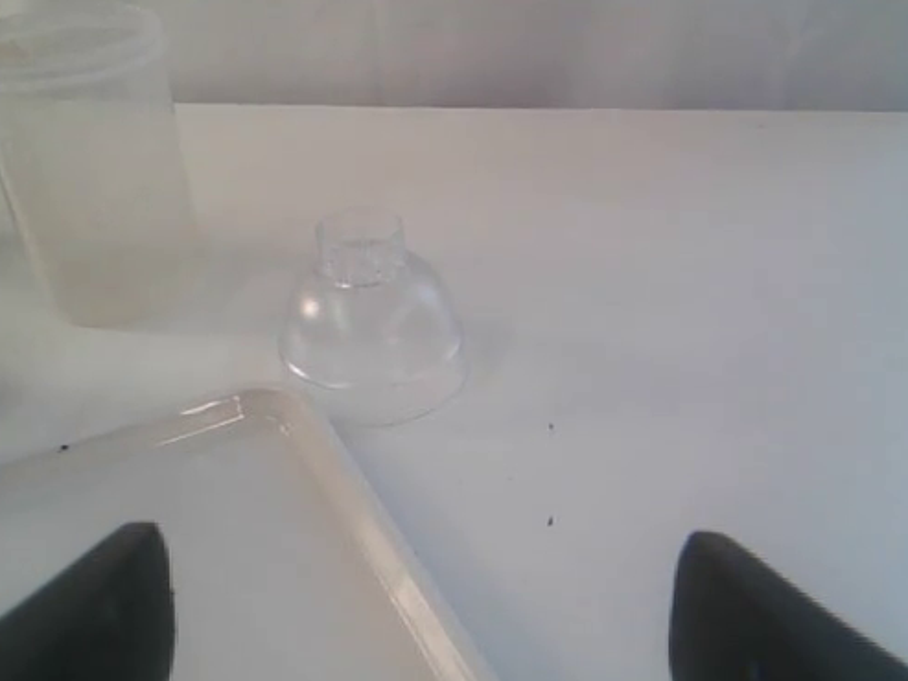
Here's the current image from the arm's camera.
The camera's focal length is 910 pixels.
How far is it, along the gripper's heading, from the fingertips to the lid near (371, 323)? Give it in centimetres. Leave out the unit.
28.2
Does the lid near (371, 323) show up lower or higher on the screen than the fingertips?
higher
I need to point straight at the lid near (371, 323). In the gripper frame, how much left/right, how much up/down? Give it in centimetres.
left by 1.6 / down by 4.4
